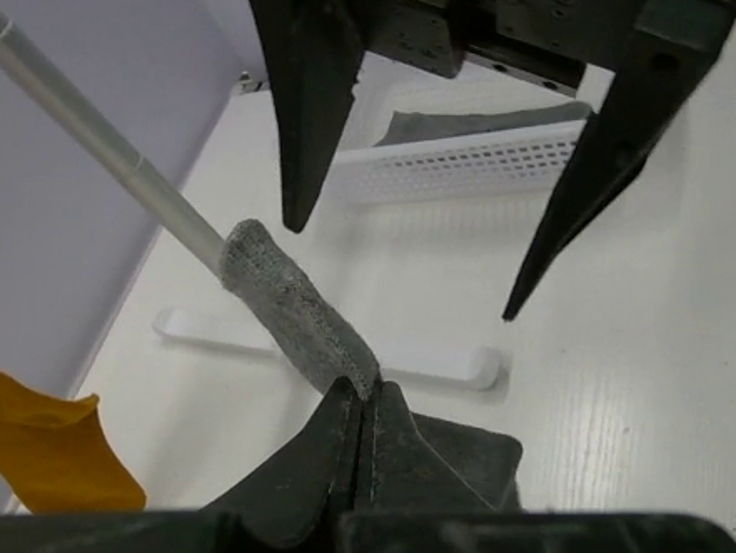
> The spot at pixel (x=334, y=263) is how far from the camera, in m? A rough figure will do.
0.66m
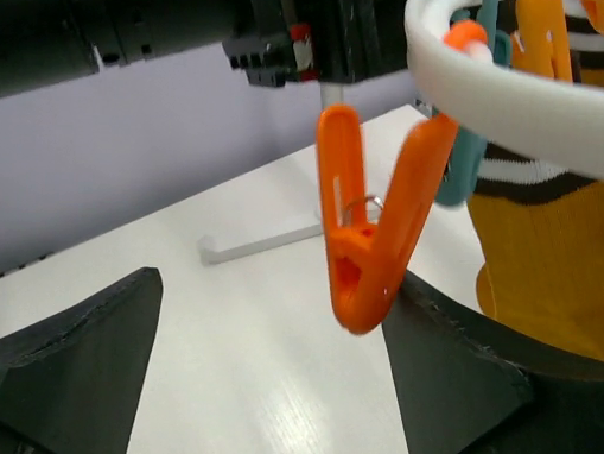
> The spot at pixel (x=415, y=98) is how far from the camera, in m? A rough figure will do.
0.83m
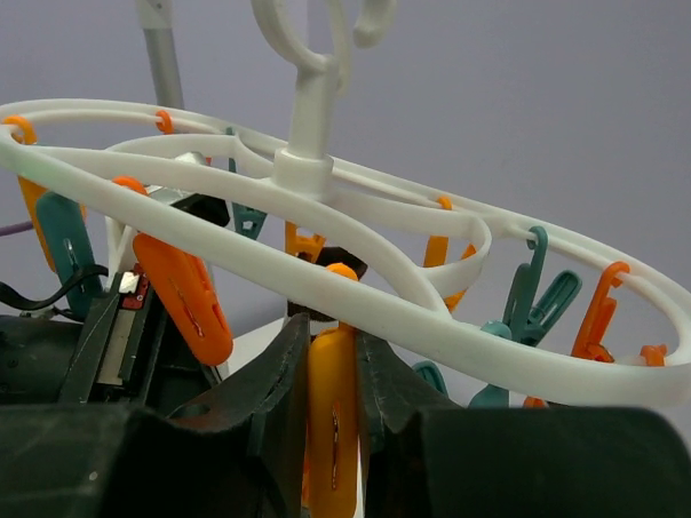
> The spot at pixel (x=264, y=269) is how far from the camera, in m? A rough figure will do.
0.12m
